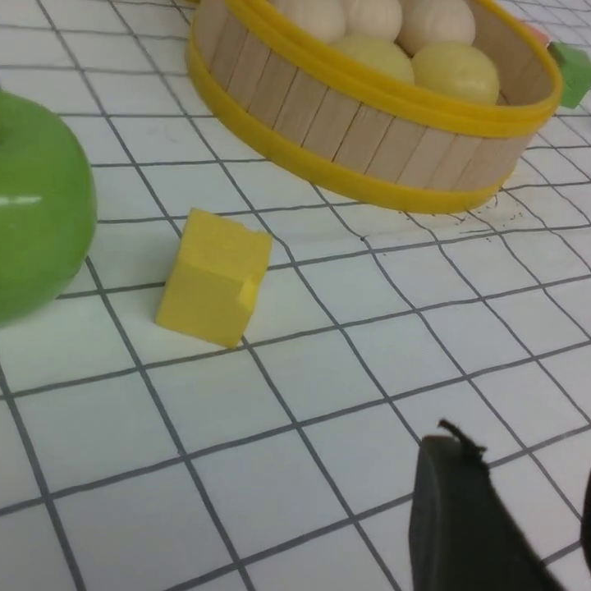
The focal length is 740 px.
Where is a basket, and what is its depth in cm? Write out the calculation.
Location: (368, 139)
Opposite edges: (207, 105), (556, 105)
Size in pixels = 556 - 207 = 349 px
Actual size ~ 19.0 cm
Depth = focal length * actual size / size in pixels = 740 * 19.0 / 349 = 40.3 cm
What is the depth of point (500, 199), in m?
0.443
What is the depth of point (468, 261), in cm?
38.6
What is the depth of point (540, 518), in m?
0.280
